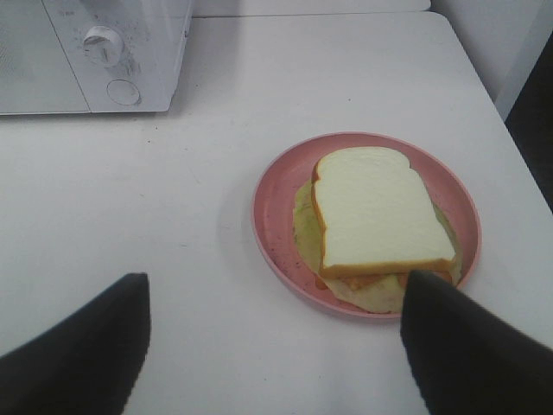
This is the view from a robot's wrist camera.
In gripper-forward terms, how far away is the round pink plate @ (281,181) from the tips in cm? 32.3
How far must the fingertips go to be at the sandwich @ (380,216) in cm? 26.9
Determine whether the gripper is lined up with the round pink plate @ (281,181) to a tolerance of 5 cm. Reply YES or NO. NO
